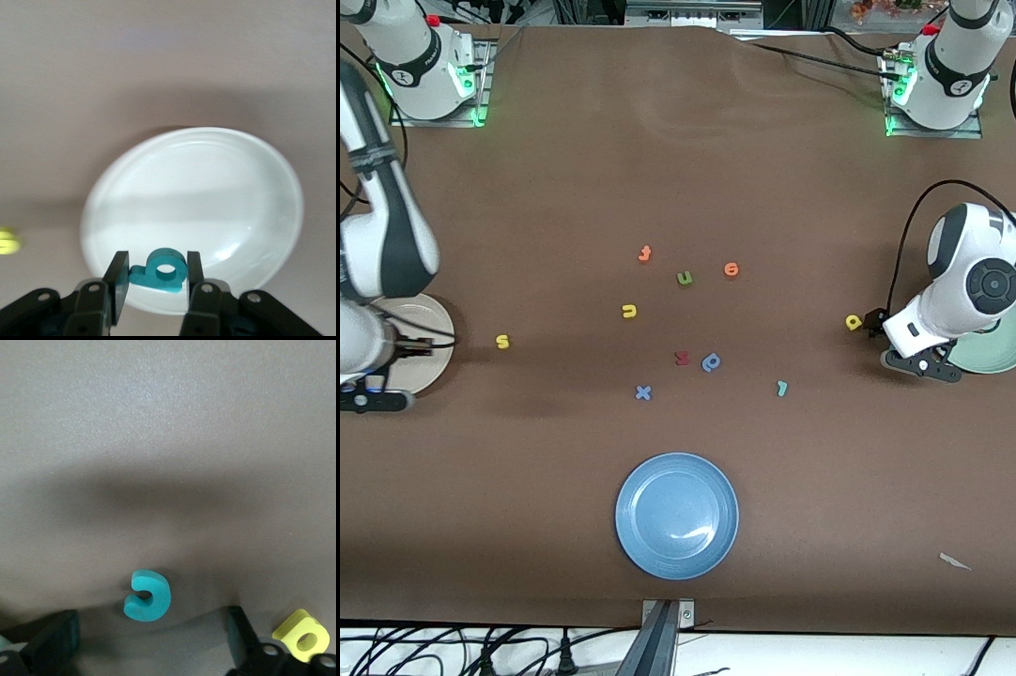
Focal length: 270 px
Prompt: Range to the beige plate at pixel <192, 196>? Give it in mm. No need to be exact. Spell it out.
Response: Two hundred fifty-three millimetres.

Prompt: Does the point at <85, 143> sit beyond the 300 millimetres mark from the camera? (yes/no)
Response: No.

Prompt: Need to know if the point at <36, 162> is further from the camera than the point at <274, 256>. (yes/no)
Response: No.

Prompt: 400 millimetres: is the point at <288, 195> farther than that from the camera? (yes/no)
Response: No.

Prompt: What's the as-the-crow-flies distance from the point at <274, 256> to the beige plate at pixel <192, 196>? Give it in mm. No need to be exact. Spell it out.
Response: One hundred nine millimetres.

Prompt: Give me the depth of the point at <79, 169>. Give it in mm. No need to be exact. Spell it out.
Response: Two hundred thirty-six millimetres.

